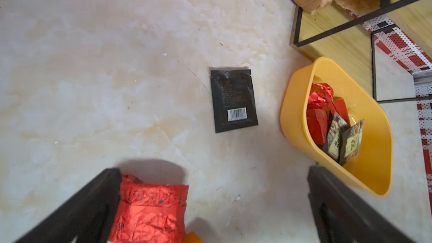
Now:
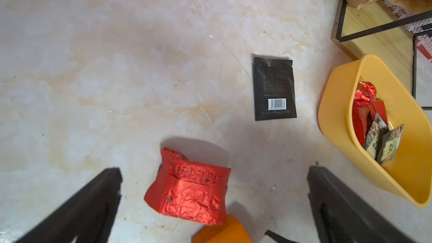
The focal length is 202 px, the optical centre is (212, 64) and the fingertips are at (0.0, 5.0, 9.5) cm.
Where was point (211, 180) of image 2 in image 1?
[165, 200]
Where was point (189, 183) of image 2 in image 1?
[142, 207]
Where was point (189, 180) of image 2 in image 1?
[141, 204]
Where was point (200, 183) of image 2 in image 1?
[153, 206]
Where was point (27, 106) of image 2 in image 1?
out of view
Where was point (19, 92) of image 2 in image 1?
out of view
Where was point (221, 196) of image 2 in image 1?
[179, 214]
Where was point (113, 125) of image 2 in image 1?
[59, 156]
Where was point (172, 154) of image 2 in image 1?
[124, 179]
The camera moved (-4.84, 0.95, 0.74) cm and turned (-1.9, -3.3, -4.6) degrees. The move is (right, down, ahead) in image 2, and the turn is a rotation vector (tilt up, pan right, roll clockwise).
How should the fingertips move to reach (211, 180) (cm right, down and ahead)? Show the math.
Match in image 1: (165, 200)
Lens distortion: small
Corrected for the turn = (165, 200) rotated by (1.9, 3.3, 4.6) degrees = (168, 185)
Parallax in x = 168 − 211 = -43 px
Pixels from centre = 168 − 212 = -44 px
Depth = (focal length × move right − pixels from centre × move ahead) / parallax = (202 × (-4.84) − (-44) × 0.74) / (-43) = (-977.68 − (-32.56)) / (-43) = -945.12 / (-43) = 22.0 cm
Right of the camera ≈ -0.1 cm
Down from the camera ≈ 11.9 cm
From the fingertips = (right, down, depth) − fingertips = (-0.1, 11.9, 22.0) − (0.0, 5.0, 9.5) = (-0.1, 6.9, 12.5) cm
Would closing now pinch that exact spot? no
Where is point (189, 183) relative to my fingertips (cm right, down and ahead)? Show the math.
Match in image 1: (142, 207)
Lens distortion: small
Corrected for the turn = (142, 207) rotated by (1.9, 3.3, 4.6) degrees = (146, 189)
Parallax in x = 146 − 189 = -43 px
Pixels from centre = 146 − 212 = -66 px
Depth = (focal length × move right − pixels from centre × move ahead) / parallax = (202 × (-4.84) − (-66) × 0.74) / (-43) = (-977.68 − (-48.84)) / (-43) = -928.84 / (-43) = 21.6 cm
Right of the camera ≈ -2.4 cm
Down from the camera ≈ 12.0 cm
From the fingertips = (right, down, depth) − fingertips = (-2.4, 12.0, 21.6) − (0.0, 5.0, 9.5) = (-2.4, 7.0, 12.1) cm
Would closing now pinch that exact spot? no
